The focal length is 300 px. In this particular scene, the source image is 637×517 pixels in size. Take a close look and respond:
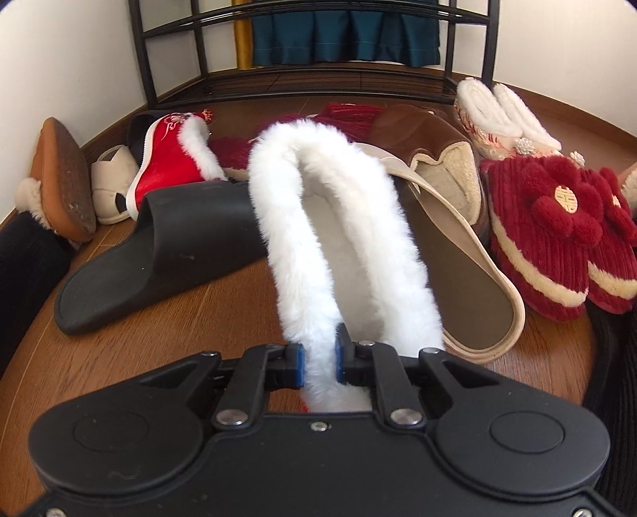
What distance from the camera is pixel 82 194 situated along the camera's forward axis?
1.016 ft

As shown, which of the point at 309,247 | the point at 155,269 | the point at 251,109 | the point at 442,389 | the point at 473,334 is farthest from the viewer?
the point at 251,109

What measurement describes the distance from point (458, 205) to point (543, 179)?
3.57 inches

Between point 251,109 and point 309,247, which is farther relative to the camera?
point 251,109

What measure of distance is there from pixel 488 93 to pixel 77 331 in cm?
69.8

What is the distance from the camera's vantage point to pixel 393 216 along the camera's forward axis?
0.424ft

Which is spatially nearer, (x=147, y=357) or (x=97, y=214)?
(x=147, y=357)

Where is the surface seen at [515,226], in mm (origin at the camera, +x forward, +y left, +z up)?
(214, -167, 30)

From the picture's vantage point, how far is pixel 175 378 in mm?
73

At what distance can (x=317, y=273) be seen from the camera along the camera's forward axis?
0.120 meters

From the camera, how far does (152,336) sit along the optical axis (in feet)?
0.714

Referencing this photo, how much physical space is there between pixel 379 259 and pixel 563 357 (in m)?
0.209

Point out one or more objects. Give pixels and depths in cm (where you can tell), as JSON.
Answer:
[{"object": "red shoe", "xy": [167, 159], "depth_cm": 31.5}, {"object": "floor", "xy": [199, 318], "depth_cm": 23.0}, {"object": "black slide", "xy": [159, 247], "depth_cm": 21.1}, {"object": "fur slipper", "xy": [342, 239]}, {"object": "tan slipper", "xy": [450, 255], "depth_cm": 21.2}]

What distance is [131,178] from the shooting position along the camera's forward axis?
0.339m

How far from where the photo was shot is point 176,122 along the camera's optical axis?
37.0cm

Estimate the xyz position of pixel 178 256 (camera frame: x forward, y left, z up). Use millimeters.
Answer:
(223, 115, 4)

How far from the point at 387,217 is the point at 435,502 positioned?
112 millimetres

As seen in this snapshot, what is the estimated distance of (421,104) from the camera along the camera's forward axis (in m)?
0.539
